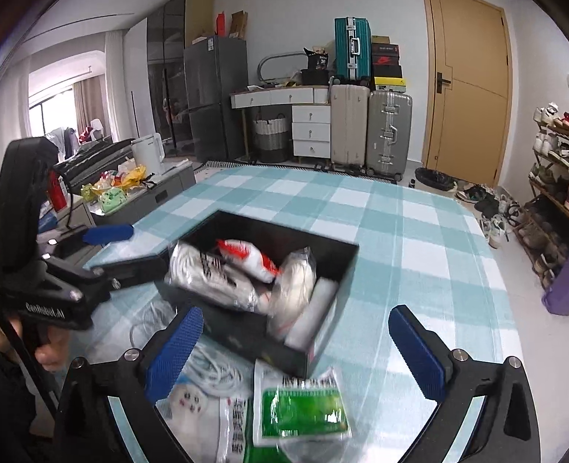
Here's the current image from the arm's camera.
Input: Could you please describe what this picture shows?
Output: A gripper reaches over a table with a checked cloth, where packaged items sit in and around an open box, with suitcases, drawers and shoe shelves in the room behind.
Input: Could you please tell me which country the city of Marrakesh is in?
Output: Morocco
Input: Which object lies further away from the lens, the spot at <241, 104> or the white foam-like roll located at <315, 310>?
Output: spot at <241, 104>
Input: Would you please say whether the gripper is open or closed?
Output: The gripper is open.
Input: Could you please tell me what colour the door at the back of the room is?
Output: Light brown
